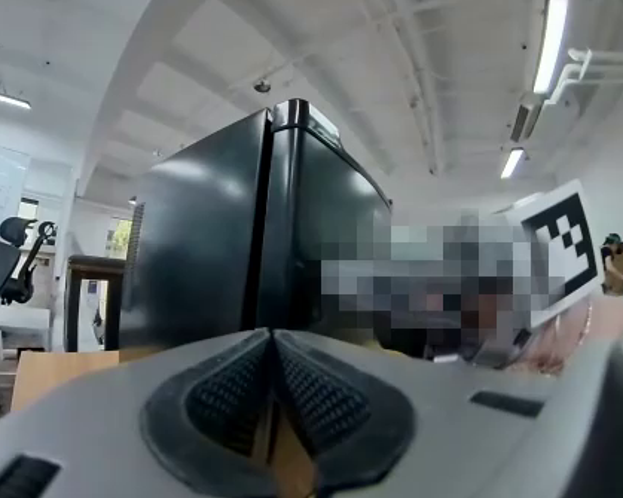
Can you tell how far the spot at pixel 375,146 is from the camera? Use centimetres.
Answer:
Maybe 487.7 cm.
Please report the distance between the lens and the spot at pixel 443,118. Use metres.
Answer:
Its depth is about 3.396 m.
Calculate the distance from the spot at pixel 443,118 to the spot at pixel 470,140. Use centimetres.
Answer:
Approximately 107.6 cm.
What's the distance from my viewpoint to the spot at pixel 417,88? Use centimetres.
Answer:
Approximately 254.5 cm.
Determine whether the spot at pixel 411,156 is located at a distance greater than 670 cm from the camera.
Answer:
No
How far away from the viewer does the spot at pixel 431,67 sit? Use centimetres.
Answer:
Approximately 228.7 cm.
